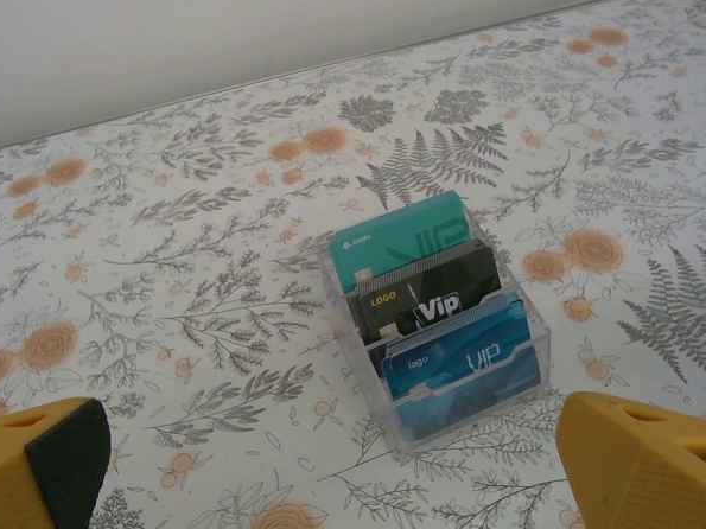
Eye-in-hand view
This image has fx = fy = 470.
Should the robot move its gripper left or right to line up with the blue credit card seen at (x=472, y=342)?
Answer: right
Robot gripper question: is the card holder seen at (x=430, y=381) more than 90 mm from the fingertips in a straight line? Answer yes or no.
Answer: yes
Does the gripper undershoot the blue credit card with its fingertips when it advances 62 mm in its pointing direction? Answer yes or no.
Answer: yes
